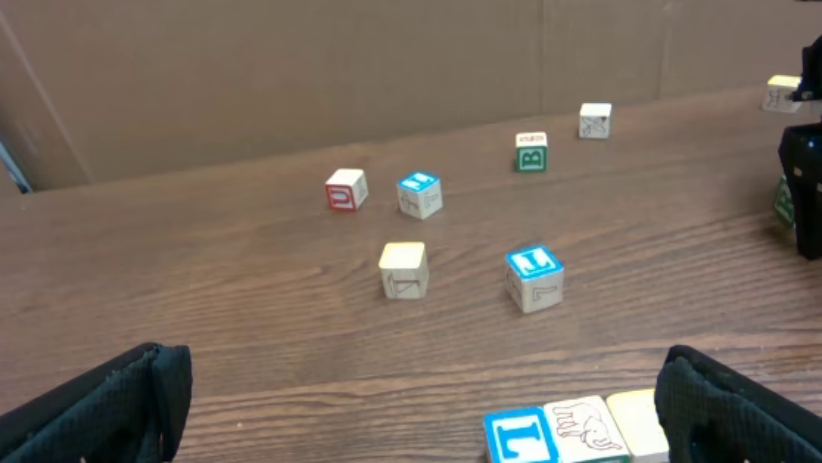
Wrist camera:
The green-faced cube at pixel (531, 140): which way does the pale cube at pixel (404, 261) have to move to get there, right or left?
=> right
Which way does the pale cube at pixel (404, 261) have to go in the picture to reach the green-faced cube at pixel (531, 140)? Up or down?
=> up
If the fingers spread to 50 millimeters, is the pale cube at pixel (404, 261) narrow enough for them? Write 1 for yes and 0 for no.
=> 1
